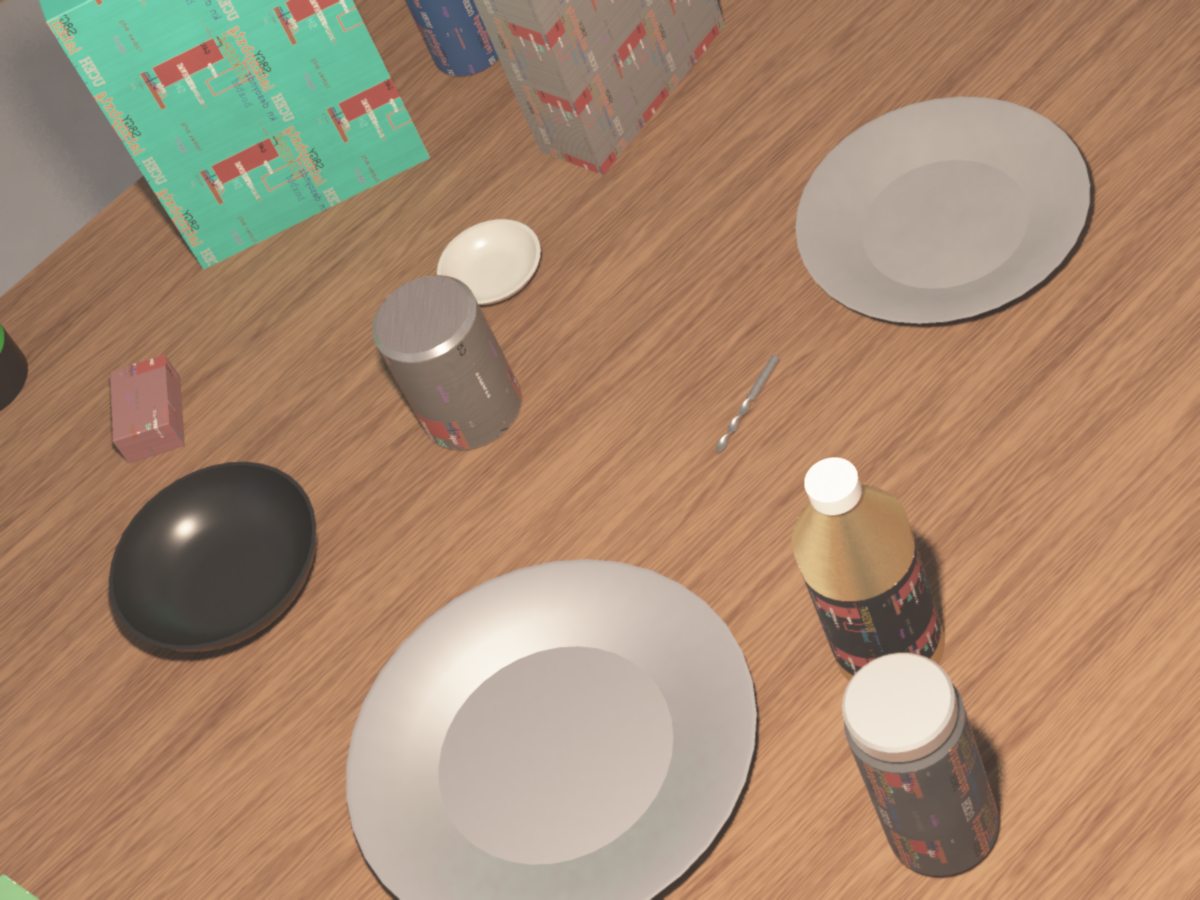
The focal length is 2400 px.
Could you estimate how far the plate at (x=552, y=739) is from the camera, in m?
1.52 metres.

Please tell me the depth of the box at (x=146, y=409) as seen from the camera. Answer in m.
1.75 metres.

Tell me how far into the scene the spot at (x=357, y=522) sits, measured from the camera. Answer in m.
1.67 metres.

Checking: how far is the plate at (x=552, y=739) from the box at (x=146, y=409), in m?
0.43 metres.

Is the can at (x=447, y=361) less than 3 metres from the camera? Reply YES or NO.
YES.

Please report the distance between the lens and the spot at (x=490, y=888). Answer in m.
1.46 metres.

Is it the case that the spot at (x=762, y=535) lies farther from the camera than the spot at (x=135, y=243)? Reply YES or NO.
NO.

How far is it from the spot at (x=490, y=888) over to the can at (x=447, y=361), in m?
0.36 metres.

